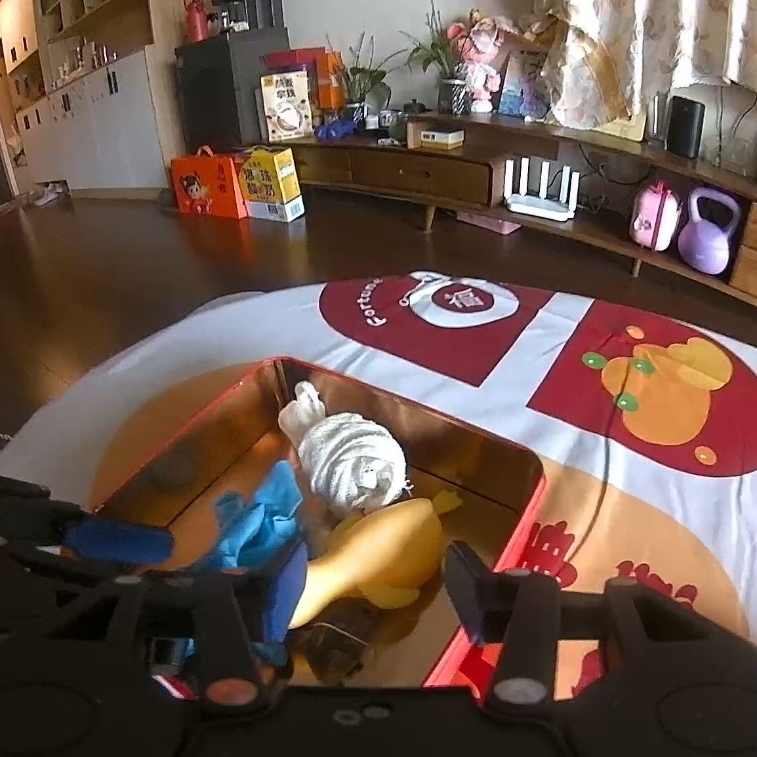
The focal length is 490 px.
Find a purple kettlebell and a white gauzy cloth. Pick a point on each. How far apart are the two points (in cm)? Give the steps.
Purple kettlebell: at (704, 246), depth: about 115.8 cm
White gauzy cloth: at (350, 456), depth: about 25.0 cm
Gap across the image: about 116.0 cm
Depth gap = 115.8 - 25.0 = 90.8 cm
Distance = sqrt(gap across the image^2 + depth gap^2) = sqrt(116.0^2 + 90.8^2) = 147.3 cm
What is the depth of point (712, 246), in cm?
114.0
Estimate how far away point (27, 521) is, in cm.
15.4
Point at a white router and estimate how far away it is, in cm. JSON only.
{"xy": [544, 207], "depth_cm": 148.9}
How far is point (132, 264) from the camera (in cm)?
185.9
